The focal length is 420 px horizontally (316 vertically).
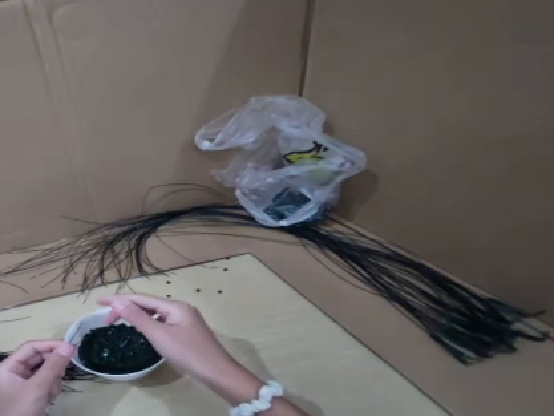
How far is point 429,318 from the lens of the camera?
54.6 centimetres

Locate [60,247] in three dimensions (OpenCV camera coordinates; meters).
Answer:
(-0.334, 0.078, 0.619)

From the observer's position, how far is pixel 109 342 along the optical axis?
0.433 m

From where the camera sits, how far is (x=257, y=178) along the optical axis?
0.686m

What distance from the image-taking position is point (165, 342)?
32.7 centimetres

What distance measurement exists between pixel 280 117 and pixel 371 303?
32.7cm

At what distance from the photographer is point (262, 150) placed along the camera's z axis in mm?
759

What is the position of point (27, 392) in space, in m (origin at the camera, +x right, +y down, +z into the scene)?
(-0.186, 0.199, 0.275)

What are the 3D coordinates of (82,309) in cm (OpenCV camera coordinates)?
(-23.3, 17.2, 48.7)

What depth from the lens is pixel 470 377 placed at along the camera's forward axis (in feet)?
1.570

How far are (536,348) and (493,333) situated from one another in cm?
3.4

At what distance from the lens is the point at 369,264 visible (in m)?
0.648

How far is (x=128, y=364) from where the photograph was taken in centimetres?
41.2

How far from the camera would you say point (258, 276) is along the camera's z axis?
604 millimetres

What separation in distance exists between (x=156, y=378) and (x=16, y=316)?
0.220 metres

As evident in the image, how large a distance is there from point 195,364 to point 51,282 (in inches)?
12.86

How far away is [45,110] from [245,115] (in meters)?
0.282

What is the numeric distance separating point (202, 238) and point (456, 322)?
0.330m
